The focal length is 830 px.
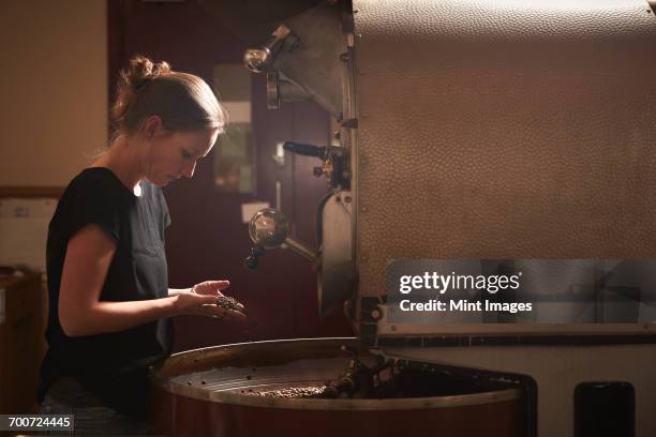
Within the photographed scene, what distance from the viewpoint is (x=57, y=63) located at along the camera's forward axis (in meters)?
4.02

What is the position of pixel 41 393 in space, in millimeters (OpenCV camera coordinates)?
(-525, 321, 1526)

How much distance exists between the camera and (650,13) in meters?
1.45

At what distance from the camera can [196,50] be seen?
405 centimetres

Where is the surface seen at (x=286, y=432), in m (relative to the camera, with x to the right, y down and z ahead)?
(-0.06, 0.33, 1.28)

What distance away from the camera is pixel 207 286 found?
1.55m

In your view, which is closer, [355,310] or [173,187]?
[355,310]

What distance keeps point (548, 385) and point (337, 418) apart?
36 centimetres

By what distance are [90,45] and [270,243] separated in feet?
9.57

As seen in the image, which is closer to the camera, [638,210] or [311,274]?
[638,210]

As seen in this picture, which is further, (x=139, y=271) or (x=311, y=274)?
(x=311, y=274)

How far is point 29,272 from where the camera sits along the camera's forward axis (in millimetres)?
3900

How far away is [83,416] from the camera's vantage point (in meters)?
1.48

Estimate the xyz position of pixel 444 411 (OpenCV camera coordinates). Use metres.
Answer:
(0.18, 0.30, 1.28)

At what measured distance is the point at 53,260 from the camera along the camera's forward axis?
1.49 meters

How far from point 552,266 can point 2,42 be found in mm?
3407

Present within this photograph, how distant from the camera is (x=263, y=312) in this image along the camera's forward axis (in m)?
4.09

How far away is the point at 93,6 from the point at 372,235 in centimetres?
309

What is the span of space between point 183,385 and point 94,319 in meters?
0.19

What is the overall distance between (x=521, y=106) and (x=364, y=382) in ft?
1.83

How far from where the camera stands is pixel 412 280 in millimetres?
1337
